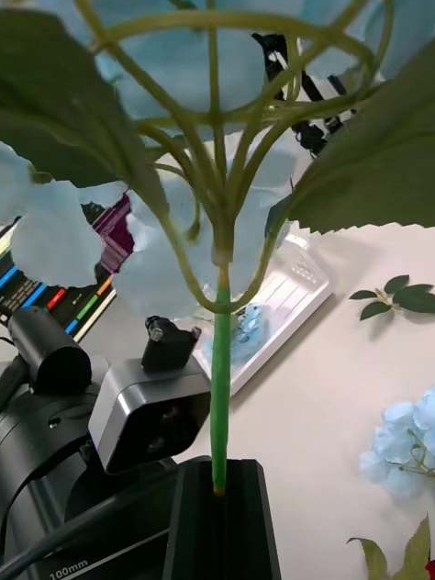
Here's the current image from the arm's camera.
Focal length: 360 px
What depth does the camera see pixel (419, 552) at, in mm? Roughly 313 mm
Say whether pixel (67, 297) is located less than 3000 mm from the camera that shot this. Yep
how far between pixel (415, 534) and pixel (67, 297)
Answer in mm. Roughly 1817 mm
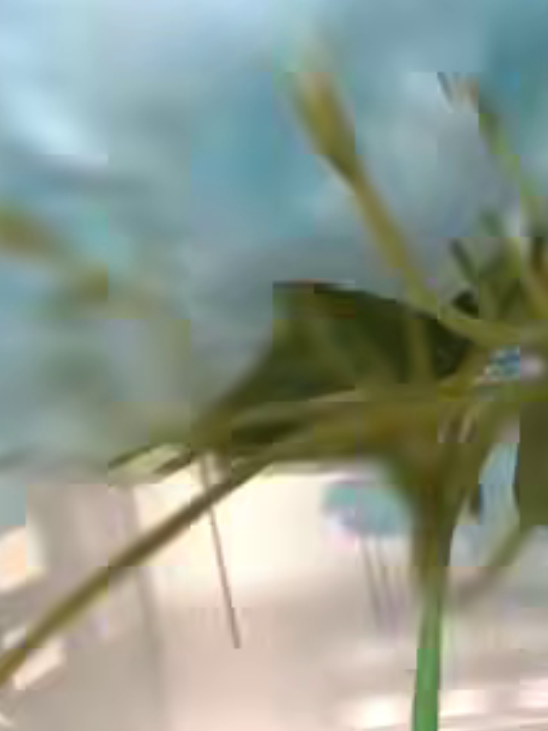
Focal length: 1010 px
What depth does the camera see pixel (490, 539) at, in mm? Roughly 298 mm
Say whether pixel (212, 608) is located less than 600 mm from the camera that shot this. Yep
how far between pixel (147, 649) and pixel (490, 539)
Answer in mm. Roughly 109 mm
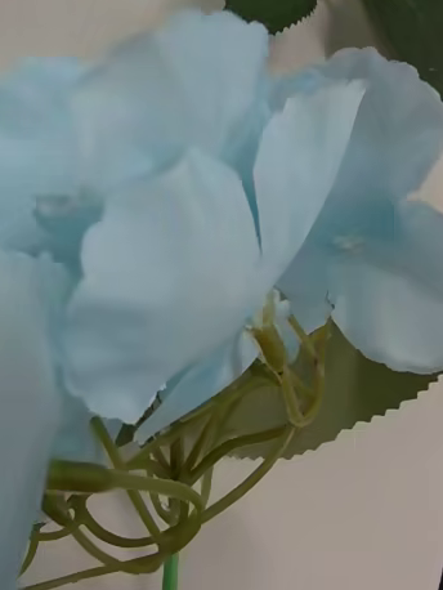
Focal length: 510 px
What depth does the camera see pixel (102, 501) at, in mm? Roughly 150 mm
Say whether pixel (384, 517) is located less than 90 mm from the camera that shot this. Nope
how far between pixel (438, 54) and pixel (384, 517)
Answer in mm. Roughly 176 mm
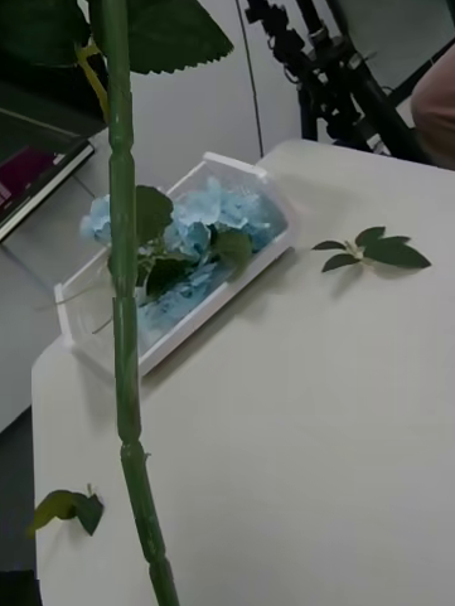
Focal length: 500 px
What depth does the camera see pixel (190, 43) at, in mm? Roughly 130 mm
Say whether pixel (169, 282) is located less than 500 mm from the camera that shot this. Nope
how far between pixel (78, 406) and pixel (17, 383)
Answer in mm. Roughly 1967 mm
